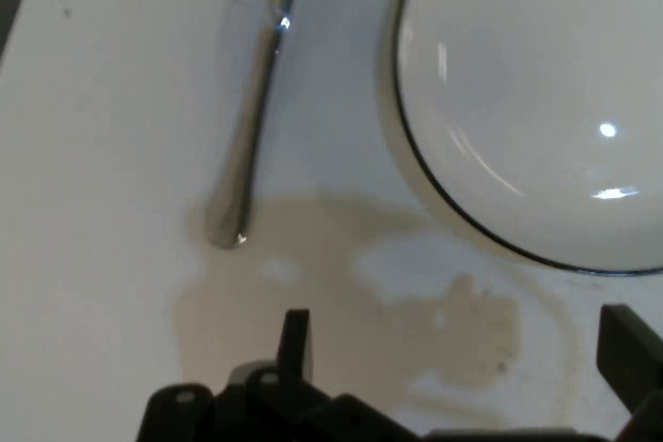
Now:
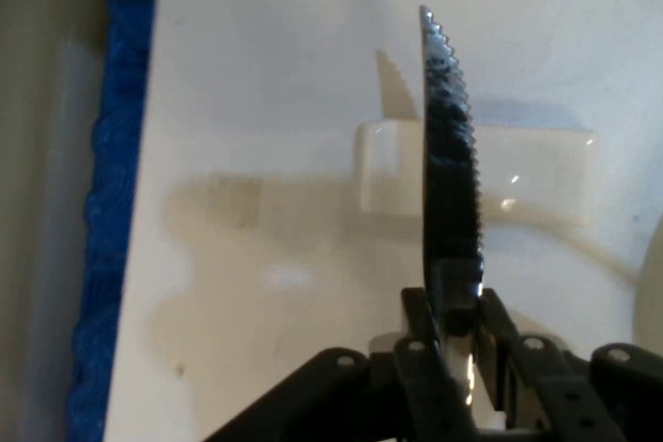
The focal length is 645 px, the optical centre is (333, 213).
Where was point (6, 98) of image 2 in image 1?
out of view
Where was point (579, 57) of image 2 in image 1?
out of view
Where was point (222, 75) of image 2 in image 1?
out of view
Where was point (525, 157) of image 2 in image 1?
out of view
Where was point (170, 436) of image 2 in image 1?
[54, 60]
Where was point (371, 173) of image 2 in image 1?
out of view
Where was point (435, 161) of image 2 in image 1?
out of view
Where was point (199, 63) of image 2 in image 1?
out of view
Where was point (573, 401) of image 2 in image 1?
on the gripper
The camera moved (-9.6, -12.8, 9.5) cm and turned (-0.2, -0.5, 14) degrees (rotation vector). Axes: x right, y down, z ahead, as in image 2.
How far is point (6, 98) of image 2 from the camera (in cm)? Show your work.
In image 1: out of view, so can't triangulate
Estimated depth ≈ 54.6 cm
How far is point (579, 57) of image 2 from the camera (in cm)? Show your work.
In image 1: out of view, so can't triangulate
Estimated depth ≈ 21.5 cm
